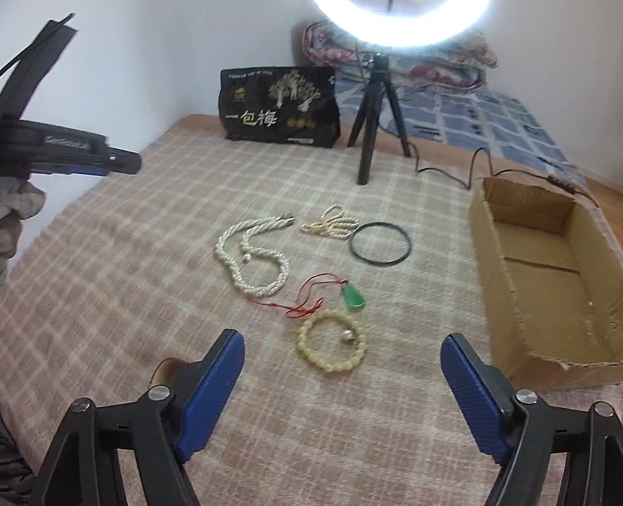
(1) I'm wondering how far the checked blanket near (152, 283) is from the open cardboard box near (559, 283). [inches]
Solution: That's roughly 18.6in.
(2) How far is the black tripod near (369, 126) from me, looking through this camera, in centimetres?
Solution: 41.8cm.
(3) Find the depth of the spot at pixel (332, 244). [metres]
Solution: Depth: 0.340m.
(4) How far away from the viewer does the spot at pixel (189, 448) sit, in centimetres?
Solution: Depth: 6.1cm.
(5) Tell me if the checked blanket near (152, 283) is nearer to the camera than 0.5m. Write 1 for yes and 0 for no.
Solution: 1
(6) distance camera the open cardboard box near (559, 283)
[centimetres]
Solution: 26.9cm from the camera.
